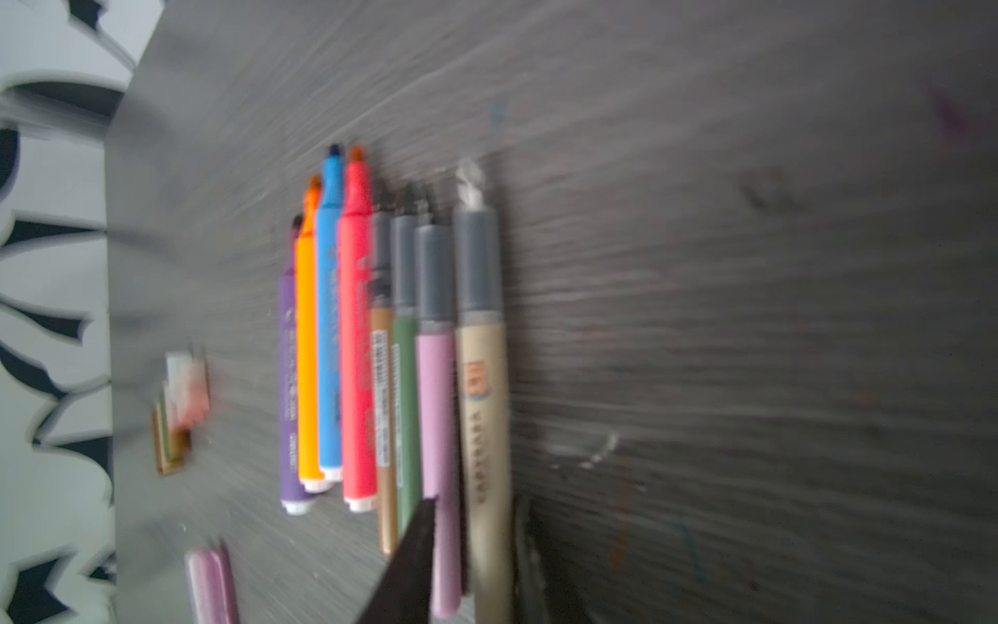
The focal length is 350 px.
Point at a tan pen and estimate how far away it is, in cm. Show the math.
Pixel: (483, 405)
Endpoints: (460, 404), (509, 401)
Size in pixels = √((509 - 460)² + (404 - 401)²) = 49 px
Real size ≈ 1.3 cm
Depth = focal length · real size / size in pixels = 350 · 1.3 / 49 = 9.3 cm
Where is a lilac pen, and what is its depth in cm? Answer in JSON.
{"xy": [436, 410], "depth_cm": 10.2}
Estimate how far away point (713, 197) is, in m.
0.07
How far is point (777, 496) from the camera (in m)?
0.06
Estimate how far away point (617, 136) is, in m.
0.08
